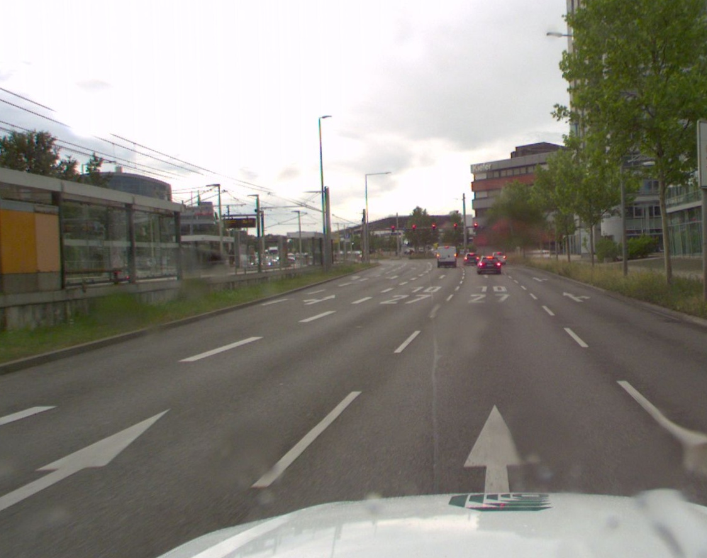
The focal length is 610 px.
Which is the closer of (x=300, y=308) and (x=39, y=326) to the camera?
(x=39, y=326)

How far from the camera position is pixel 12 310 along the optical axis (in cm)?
1497

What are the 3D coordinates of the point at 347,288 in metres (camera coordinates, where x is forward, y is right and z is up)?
(31.45, -0.02, -0.49)

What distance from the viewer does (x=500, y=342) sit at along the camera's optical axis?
35.9 feet

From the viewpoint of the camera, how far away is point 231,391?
310 inches

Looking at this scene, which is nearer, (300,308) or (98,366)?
(98,366)

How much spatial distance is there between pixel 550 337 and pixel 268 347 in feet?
17.4

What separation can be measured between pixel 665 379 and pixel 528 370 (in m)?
1.85

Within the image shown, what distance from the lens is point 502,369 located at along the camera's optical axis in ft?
27.1

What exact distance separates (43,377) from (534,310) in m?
12.0

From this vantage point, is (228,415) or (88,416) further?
(88,416)

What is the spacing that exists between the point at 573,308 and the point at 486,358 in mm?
9110

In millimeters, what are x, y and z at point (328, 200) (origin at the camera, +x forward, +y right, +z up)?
(52785, -1621, 6481)

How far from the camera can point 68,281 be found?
1695cm

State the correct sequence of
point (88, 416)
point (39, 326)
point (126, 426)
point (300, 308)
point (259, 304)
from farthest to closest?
point (259, 304) → point (300, 308) → point (39, 326) → point (88, 416) → point (126, 426)

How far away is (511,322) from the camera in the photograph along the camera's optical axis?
1448cm

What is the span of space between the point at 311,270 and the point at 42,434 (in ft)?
135

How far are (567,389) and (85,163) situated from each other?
6899 cm

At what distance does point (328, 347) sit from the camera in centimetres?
1132

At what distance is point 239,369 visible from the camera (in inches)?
375

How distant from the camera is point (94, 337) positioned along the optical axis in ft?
44.0

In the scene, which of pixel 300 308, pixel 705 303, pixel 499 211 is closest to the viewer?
pixel 705 303

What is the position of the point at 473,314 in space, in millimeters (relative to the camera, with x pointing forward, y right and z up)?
(16485, 3351, -979)
